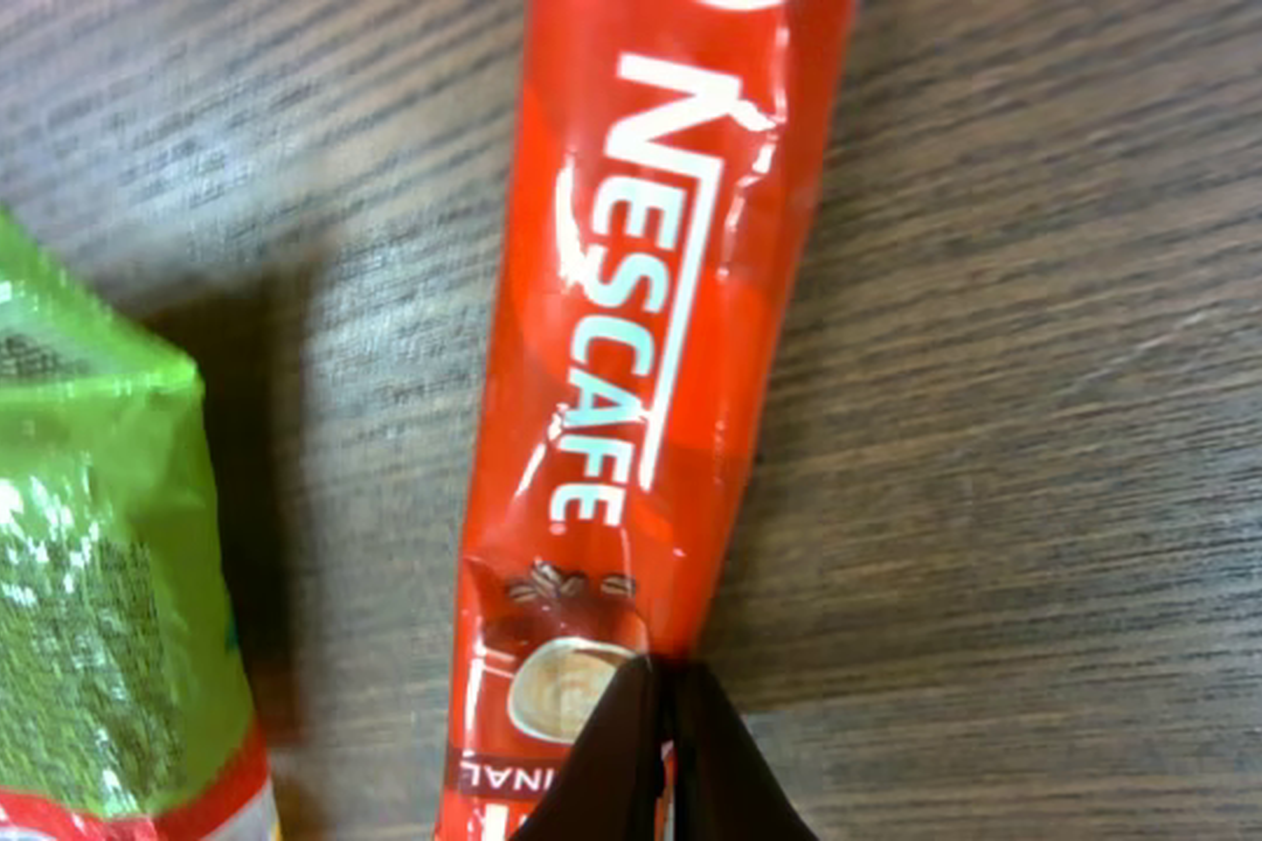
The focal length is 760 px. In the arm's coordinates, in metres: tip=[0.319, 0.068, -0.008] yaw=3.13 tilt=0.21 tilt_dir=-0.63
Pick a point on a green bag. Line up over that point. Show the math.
Green bag: at (89, 704)
Going straight down, the gripper lands at: (670, 674)
Offset right in the image ≈ -0.070 m
Offset up in the image ≈ -0.001 m
Image right, in the arm's axes = (cos(yaw), sin(yaw)) = (cos(3.13), sin(3.13)) = (-1.000, 0.012)
Image up, in the arm's axes = (-sin(yaw), cos(yaw)) = (-0.012, -1.000)
Move = offset right · image right + offset up · image up = -0.070 · (-1.000, 0.012) + (-0.001) · (-0.012, -1.000) = (0.070, 0.000) m
Target = tip + move = (0.319, 0.068) + (0.070, 0.000) = (0.389, 0.068) m
Distance to move = √(0.070² + 0.000²) = 0.070 m
Lined up before the move (within 0.02 m)? 0.070 ≥ 0.02, so no
